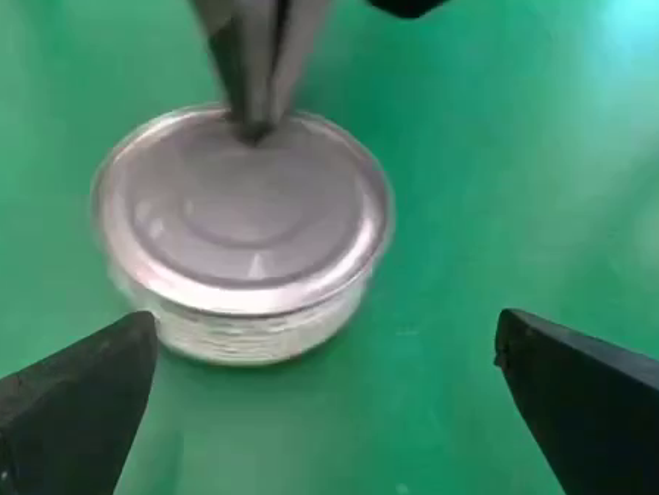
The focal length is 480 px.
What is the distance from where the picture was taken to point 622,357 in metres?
0.085

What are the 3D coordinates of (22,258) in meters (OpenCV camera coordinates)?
(-0.105, 0.004, 0.154)

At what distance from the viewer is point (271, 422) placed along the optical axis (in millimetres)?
137

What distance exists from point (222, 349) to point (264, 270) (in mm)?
27

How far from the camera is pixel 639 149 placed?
24.8 cm

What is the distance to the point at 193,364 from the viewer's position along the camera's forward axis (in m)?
0.143

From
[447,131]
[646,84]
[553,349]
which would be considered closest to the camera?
[553,349]

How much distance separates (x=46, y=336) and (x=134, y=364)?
6.9cm

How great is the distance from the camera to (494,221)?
0.202 meters

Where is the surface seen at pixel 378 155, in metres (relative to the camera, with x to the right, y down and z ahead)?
(0.021, -0.040, 0.215)

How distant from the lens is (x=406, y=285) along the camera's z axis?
175 mm

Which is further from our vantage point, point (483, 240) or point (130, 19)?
point (130, 19)

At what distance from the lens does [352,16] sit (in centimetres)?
28.4

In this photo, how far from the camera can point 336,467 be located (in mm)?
134

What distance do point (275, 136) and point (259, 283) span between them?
5.8 cm

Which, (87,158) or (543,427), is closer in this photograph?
(543,427)

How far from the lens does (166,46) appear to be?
24.0 cm

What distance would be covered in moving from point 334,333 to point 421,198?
0.076 metres

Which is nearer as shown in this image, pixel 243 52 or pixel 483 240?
pixel 243 52

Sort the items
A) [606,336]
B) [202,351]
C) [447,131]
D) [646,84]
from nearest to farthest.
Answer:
[202,351]
[606,336]
[447,131]
[646,84]

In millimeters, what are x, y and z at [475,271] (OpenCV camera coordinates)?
(54, 9, 184)

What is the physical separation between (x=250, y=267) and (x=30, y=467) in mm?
75

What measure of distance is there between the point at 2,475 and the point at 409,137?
0.203 m
